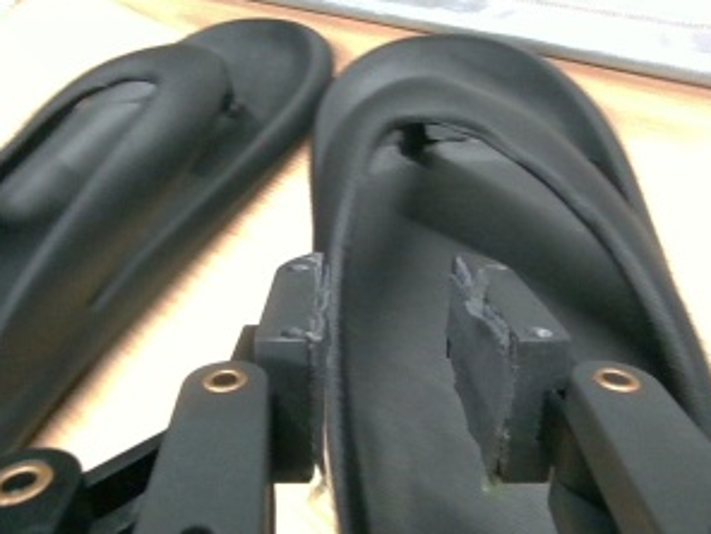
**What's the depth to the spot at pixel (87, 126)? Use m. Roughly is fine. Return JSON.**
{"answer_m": 0.22}

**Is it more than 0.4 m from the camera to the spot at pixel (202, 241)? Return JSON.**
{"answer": false}

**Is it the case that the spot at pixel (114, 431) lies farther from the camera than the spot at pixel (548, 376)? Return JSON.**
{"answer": true}

